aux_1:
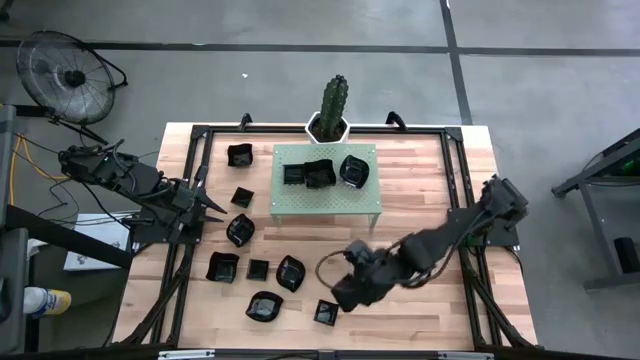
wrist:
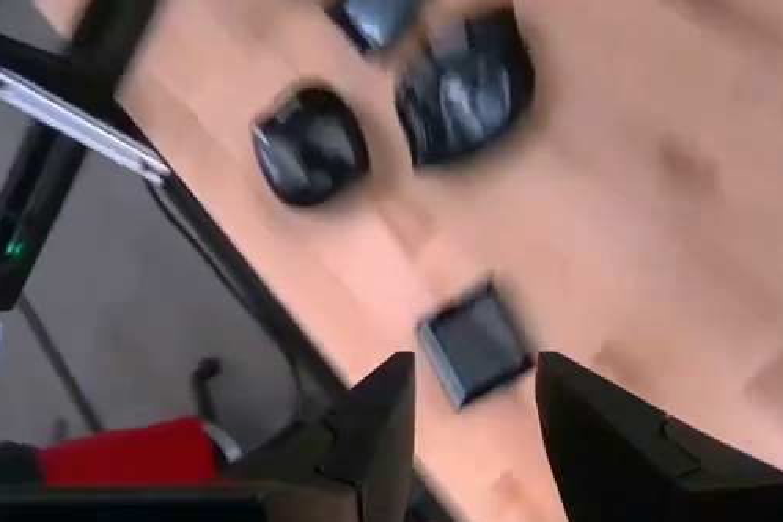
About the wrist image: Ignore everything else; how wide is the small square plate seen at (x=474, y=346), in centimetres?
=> around 6.1 cm
